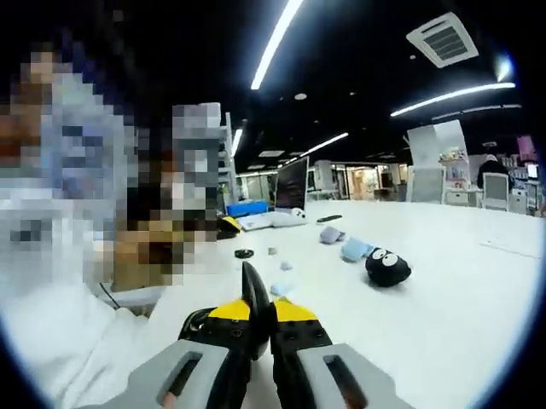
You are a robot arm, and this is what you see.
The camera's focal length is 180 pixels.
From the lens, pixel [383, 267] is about 7.0 in away.
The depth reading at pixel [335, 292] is 7.8 in.
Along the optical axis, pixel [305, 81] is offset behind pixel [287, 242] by 69.8 in.
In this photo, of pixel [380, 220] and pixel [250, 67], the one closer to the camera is pixel [380, 220].
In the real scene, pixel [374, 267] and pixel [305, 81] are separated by 119.3 in, point to point.
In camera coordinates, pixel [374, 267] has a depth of 7.6 in.
